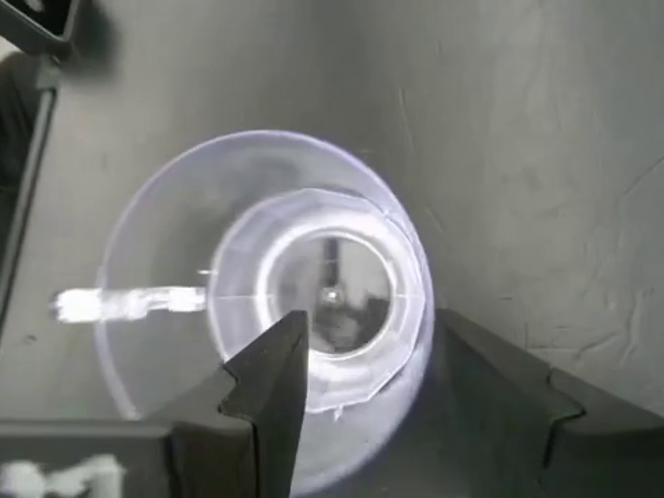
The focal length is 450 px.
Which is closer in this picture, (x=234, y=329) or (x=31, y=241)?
(x=234, y=329)

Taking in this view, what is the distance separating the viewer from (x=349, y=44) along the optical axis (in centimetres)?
19.9

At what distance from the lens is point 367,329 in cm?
15.8

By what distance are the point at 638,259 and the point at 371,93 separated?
0.12m

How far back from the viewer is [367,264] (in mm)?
163

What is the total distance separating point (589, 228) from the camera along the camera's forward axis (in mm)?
153

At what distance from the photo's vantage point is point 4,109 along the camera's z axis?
0.57 metres

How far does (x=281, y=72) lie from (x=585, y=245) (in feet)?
0.48

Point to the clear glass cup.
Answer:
[275, 305]

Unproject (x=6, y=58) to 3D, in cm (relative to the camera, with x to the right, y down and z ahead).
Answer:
(-45.0, -26.3, 60.9)

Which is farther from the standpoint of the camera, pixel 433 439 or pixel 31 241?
pixel 31 241

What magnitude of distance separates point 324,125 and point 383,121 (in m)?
0.03

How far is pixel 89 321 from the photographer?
202 mm

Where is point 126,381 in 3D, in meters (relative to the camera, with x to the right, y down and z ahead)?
(-0.086, 0.055, 0.186)

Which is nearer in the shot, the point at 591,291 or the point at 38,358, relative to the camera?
the point at 591,291

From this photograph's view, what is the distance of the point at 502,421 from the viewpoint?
7.2cm

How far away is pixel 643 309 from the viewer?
0.14 meters

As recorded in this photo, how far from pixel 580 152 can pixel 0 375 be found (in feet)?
0.88
